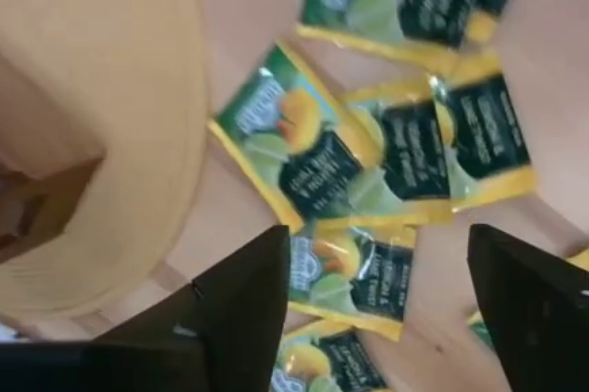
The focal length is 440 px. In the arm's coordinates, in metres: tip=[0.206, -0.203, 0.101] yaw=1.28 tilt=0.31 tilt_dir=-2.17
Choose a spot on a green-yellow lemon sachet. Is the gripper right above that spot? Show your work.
Green-yellow lemon sachet: at (301, 147)
Where the gripper would land: (434, 161)
Offset right in the image ≈ -0.067 m
Offset up in the image ≈ 0.002 m
Image right, in the arm's axes = (cos(yaw), sin(yaw)) = (cos(1.28), sin(1.28)) = (0.287, 0.958)
Image up, in the arm's axes = (-sin(yaw), cos(yaw)) = (-0.958, 0.287)
Move = offset right × image right + offset up × image up = -0.067 × (0.287, 0.958) + 0.002 × (-0.958, 0.287) = (-0.021, -0.064) m
New position = tip + move = (0.206, -0.203) + (-0.021, -0.064) = (0.185, -0.267) m
Distance to move = √((-0.021)² + (-0.064)²) = 0.067 m
Lined up (within 0.02 m)? 0.067 ≥ 0.02, so no
